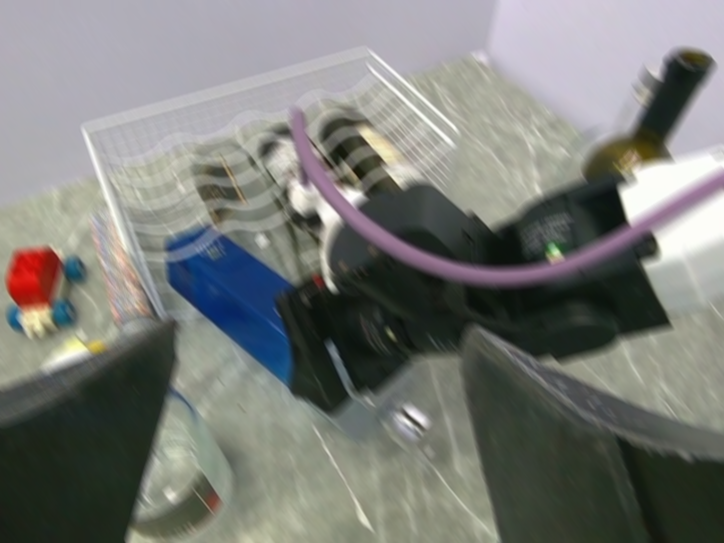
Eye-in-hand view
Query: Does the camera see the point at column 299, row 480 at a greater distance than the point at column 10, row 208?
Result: no
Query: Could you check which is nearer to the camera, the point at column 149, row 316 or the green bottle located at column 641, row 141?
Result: the green bottle located at column 641, row 141
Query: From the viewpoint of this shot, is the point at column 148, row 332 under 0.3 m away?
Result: yes
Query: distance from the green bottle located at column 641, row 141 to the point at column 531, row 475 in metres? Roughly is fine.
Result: 0.41 m
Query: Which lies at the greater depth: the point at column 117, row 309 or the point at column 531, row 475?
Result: the point at column 117, row 309
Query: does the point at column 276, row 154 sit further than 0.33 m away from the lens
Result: yes
